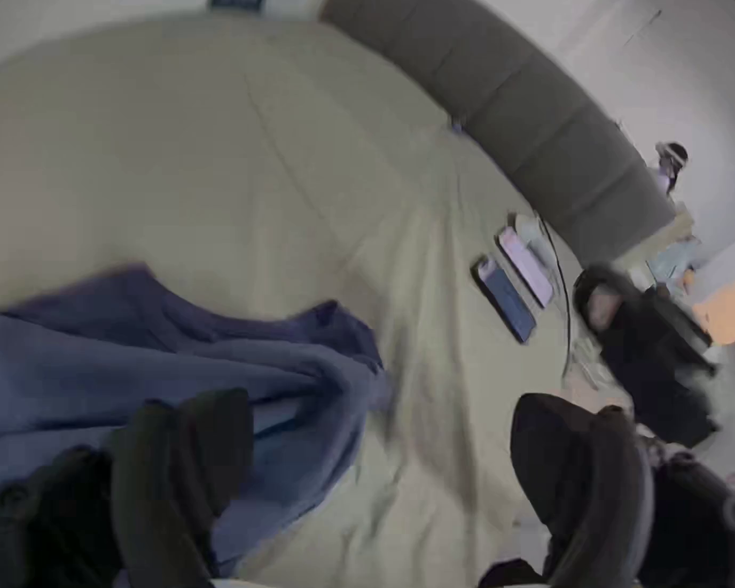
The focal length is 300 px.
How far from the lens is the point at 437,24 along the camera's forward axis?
51.8 centimetres

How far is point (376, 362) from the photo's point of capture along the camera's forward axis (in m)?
0.304

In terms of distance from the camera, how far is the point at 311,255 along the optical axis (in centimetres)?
33.0

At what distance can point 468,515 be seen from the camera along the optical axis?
0.281 metres

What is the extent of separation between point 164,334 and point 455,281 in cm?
36.9

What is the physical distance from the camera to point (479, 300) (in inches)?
17.31

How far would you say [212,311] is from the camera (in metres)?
0.250

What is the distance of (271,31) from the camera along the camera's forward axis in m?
0.525

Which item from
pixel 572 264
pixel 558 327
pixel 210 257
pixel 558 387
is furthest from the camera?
pixel 572 264

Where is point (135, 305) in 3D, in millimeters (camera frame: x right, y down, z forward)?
(-192, 15, 206)

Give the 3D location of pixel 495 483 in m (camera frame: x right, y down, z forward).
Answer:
(0.156, 0.244, 0.315)

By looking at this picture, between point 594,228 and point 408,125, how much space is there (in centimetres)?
48.5

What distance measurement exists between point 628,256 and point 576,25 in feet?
11.702

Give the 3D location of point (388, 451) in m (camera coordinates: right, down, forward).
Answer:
(0.019, 0.157, 0.278)

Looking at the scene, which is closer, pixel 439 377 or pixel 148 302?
pixel 148 302

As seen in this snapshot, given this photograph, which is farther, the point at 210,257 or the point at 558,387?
the point at 558,387

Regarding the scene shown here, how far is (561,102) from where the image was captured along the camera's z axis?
1.546 feet

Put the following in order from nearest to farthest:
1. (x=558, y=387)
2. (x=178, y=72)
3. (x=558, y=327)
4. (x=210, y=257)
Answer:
1. (x=210, y=257)
2. (x=178, y=72)
3. (x=558, y=387)
4. (x=558, y=327)

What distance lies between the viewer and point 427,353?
35.3cm

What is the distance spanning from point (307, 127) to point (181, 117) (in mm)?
190

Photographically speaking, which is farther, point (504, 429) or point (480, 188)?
point (480, 188)

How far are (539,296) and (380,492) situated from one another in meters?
0.448

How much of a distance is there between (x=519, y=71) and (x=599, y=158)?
26.4 centimetres
